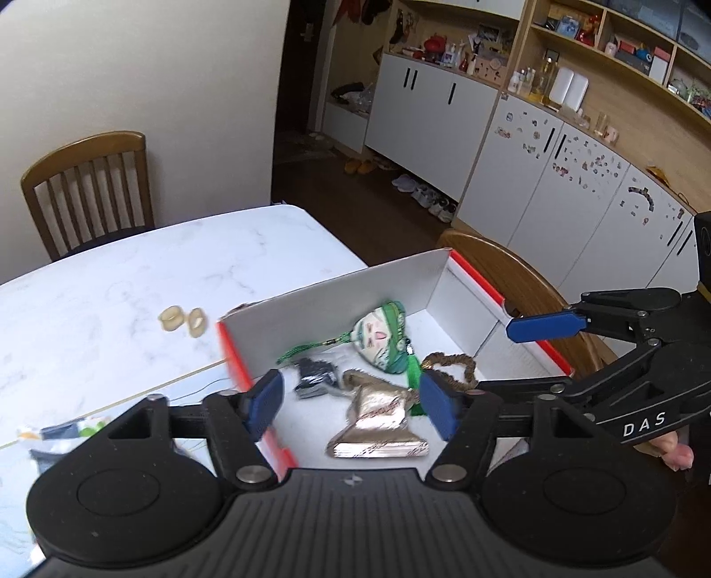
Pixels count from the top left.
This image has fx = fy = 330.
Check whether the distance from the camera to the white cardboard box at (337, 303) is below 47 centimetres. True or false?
True
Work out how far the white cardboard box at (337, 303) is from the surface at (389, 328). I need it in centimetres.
6.6 centimetres
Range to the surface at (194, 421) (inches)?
3.3 inches
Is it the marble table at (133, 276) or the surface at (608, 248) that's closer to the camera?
The marble table at (133, 276)
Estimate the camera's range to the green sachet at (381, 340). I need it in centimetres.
35.9 centimetres
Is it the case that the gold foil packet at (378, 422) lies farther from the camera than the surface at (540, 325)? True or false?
True
